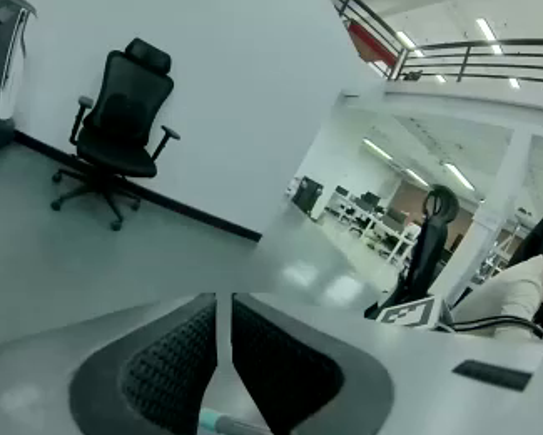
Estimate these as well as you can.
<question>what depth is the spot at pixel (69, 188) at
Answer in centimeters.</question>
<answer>Approx. 139.6 cm</answer>
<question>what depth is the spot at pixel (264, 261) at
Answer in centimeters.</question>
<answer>Approx. 232.7 cm</answer>
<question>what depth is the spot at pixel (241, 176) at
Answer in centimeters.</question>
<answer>Approx. 217.0 cm</answer>
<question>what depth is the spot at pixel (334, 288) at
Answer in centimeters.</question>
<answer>Approx. 273.8 cm</answer>
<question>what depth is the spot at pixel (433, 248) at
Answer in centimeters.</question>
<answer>Approx. 104.7 cm</answer>
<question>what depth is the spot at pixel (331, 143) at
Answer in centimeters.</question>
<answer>Approx. 530.1 cm</answer>
